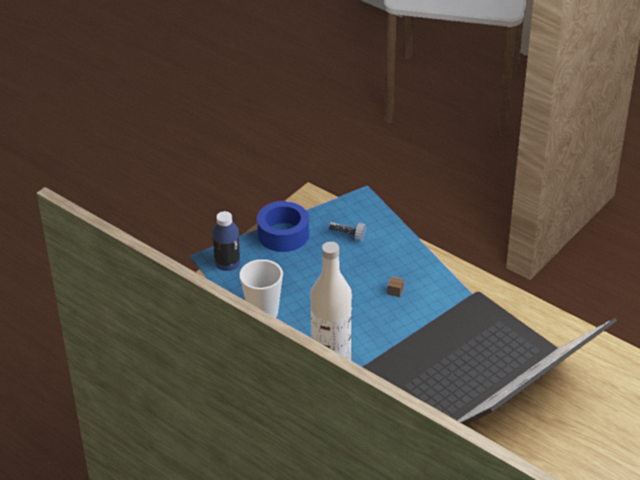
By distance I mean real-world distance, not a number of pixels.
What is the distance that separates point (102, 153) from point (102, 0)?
36.53 inches

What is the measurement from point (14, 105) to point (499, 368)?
267.2cm

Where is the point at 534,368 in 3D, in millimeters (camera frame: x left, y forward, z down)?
(-401, 2719, 240)

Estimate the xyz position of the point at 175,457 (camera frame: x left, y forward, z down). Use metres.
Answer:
(0.273, 2.749, 0.411)

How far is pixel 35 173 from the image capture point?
15.410 feet

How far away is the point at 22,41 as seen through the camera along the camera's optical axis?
17.258 ft

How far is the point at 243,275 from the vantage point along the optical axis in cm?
288.6

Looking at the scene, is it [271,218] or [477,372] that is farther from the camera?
[271,218]

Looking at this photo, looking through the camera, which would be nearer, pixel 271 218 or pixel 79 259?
pixel 79 259

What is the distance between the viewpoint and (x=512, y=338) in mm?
2861

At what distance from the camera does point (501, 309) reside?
2.922 m

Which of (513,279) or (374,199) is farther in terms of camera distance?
(513,279)

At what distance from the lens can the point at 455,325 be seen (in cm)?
289.0

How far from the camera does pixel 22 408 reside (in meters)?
3.946

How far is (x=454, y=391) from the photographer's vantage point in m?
2.760

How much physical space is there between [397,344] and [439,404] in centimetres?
17.3

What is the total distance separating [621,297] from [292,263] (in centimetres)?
152.2
